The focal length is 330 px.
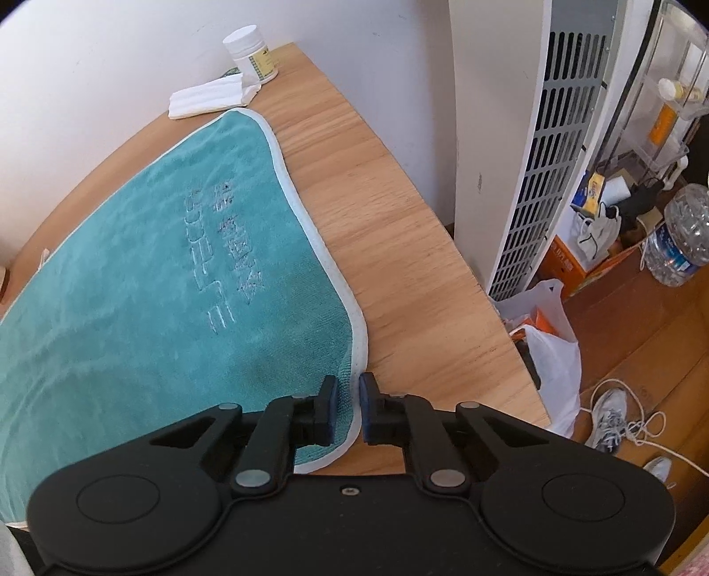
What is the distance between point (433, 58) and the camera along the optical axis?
463 millimetres

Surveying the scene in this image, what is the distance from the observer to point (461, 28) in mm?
315

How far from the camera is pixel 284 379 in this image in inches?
8.05

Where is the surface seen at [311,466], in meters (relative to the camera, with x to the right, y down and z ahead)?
(-0.025, 0.095, 0.180)

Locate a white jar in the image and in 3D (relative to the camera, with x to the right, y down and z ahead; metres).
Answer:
(250,55), at (-0.120, -0.288, 0.297)

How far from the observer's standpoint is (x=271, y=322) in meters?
0.22

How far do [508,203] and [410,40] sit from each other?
1.045 feet

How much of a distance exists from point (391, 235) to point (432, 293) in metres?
0.05

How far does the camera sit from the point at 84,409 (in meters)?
0.23

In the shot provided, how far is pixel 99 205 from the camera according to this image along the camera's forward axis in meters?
0.33

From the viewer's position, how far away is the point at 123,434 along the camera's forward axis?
0.21 meters

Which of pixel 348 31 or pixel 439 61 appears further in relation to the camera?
pixel 439 61

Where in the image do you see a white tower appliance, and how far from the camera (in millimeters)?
[563, 146], 367 millimeters

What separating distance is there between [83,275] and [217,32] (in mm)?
359

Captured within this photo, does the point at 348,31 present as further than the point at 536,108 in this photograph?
Yes

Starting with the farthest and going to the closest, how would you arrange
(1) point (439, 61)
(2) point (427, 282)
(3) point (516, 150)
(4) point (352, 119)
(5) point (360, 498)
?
1. (1) point (439, 61)
2. (3) point (516, 150)
3. (4) point (352, 119)
4. (2) point (427, 282)
5. (5) point (360, 498)

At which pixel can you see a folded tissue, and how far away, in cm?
(208, 95), 32.8 cm

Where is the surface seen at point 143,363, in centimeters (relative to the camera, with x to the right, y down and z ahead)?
(-17.1, 4.7, 23.2)

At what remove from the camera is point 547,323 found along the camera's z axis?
750 mm

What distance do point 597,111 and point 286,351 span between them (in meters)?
0.47
